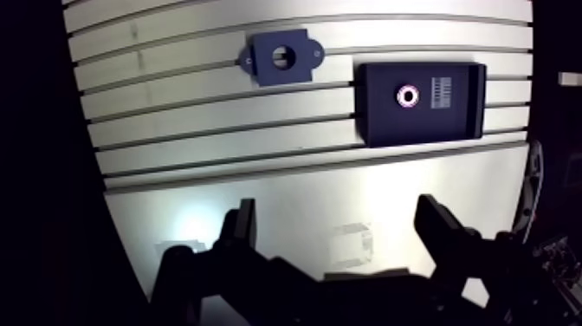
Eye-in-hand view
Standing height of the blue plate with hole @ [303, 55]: 27 mm.
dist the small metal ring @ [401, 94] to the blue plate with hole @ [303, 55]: 160 mm.
